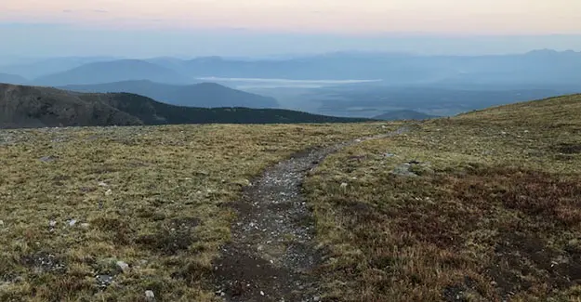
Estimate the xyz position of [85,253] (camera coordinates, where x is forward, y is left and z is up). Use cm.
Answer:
(1273, 596, -297)

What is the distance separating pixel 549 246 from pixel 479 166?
36.6 feet

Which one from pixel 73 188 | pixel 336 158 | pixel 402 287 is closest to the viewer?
pixel 402 287

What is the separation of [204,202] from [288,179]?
5.50 meters

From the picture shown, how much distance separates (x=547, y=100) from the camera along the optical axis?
6756cm

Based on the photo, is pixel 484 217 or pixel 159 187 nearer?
pixel 484 217

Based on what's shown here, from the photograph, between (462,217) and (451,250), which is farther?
(462,217)

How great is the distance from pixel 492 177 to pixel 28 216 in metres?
20.4

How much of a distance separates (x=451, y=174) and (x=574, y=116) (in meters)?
32.5

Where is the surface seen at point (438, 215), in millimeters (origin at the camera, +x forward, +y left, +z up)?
(16469, -5547, -2407)

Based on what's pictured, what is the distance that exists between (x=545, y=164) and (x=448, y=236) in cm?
1537

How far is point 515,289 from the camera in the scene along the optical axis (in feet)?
37.0

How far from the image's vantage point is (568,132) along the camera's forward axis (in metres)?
38.3

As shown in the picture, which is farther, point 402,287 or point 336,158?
point 336,158

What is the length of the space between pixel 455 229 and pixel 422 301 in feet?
18.0

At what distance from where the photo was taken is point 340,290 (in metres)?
10.9

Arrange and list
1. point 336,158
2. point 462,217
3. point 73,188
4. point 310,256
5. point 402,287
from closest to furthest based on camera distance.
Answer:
1. point 402,287
2. point 310,256
3. point 462,217
4. point 73,188
5. point 336,158

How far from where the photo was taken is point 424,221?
1567 centimetres

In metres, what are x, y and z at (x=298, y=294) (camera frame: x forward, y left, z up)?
(10.98, -0.21, -3.58)

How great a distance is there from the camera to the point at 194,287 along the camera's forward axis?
11148mm

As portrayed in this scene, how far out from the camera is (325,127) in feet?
165

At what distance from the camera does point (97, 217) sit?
15750 mm

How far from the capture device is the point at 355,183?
2031 centimetres
